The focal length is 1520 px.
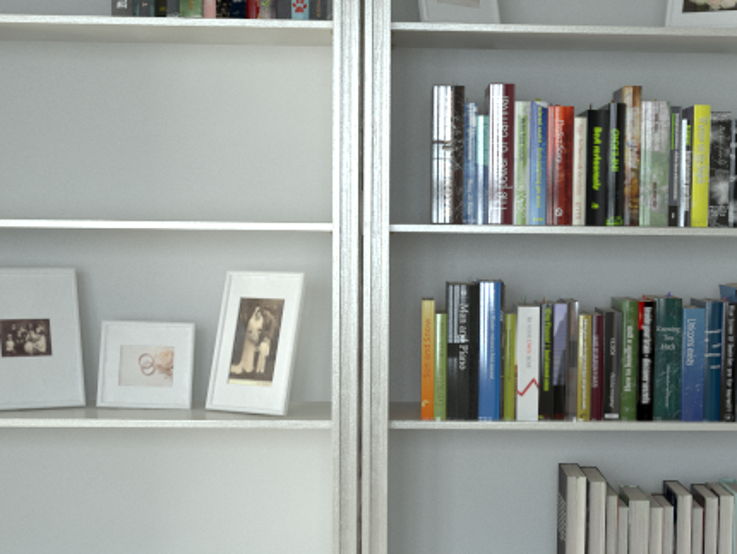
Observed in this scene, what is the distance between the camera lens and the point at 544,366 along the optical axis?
317 centimetres

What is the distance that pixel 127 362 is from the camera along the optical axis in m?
3.37

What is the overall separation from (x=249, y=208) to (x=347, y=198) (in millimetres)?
440

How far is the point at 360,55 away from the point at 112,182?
68 cm

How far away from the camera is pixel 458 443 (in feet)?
11.4

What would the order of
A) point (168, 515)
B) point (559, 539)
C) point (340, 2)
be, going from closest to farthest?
point (340, 2) → point (559, 539) → point (168, 515)

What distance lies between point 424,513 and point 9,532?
95cm

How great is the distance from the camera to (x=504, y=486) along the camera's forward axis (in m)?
3.48

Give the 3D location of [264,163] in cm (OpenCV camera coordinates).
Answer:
(-23, -25, 347)

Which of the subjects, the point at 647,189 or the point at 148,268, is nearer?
the point at 647,189

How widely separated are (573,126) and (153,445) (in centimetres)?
120

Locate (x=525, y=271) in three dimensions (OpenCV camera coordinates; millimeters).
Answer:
(358, -12, 3461)

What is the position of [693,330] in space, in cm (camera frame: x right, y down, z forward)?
(68, 11, 315)

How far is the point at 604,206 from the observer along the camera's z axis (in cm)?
316

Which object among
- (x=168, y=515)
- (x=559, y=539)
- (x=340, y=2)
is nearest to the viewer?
(x=340, y=2)

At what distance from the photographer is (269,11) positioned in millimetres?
3129

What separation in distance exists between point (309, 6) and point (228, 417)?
863mm

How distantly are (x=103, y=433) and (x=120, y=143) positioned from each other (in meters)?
0.66

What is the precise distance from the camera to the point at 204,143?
347 centimetres

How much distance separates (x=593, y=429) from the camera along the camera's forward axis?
10.3 feet

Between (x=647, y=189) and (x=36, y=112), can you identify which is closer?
(x=647, y=189)

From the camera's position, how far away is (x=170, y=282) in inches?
137

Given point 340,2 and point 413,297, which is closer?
point 340,2
